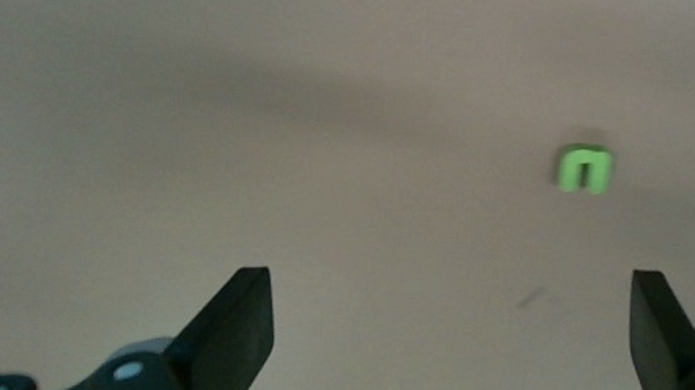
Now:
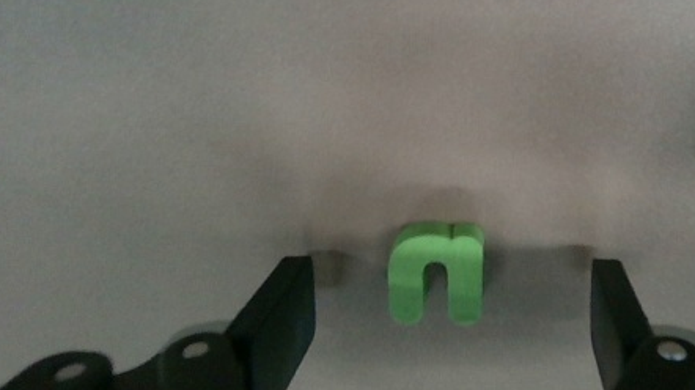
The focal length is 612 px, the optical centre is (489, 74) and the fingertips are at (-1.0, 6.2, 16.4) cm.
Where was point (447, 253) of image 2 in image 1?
[591, 158]
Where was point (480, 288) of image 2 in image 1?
[608, 178]
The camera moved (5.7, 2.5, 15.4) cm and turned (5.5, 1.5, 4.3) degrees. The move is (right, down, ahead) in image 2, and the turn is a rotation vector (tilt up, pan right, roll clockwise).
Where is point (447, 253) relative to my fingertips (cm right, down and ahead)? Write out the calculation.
Same point in image 1: (591, 158)
Lens distortion: small
Corrected for the turn = (591, 158) rotated by (-5.5, -1.5, -4.3) degrees = (585, 211)
Disparity in x = 585 - 447 = 138 px
Pixels from centre = 585 - 489 = 96 px
Depth = (focal length * move right - pixels from centre * move ahead) / disparity = (612 * 5.7 - 96 * 15.4) / 138 = (3488.4 - 1478.4) / 138 = 2010 / 138 = 14.6 cm
Right of the camera = (x - centre x) * depth / focal length = (447 - 489) * 14.6 / 612 = -1.0 cm
Down from the camera = (y - centre y) * depth / focal length = (253 - 74) * 14.6 / 612 = 4.3 cm
From the fingertips = (right, down, depth) - fingertips = (-1.0, 4.3, 14.6) - (-1.0, 6.2, 16.4) = (0.0, -1.9, -1.8) cm
Between the fingers? no
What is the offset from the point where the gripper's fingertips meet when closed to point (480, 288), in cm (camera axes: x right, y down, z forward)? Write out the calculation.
Same point in image 1: (608, 178)
Lens distortion: small
Corrected for the turn = (608, 178) rotated by (-5.5, -1.5, -4.3) degrees = (604, 230)
Disparity in x = 604 - 480 = 124 px
Pixels from centre = 604 - 489 = 115 px
Depth = (focal length * move right - pixels from centre * move ahead) / disparity = (612 * 5.7 - 115 * 15.4) / 124 = (3488.4 - 1771) / 124 = 1717.4 / 124 = 13.9 cm
Right of the camera = (x - centre x) * depth / focal length = (480 - 489) * 13.9 / 612 = -0.2 cm
Down from the camera = (y - centre y) * depth / focal length = (288 - 74) * 13.9 / 612 = 4.9 cm
From the fingertips = (right, down, depth) - fingertips = (-0.2, 4.9, 13.9) - (-1.0, 6.2, 16.4) = (0.8, -1.3, -2.5) cm
Between the fingers? maybe
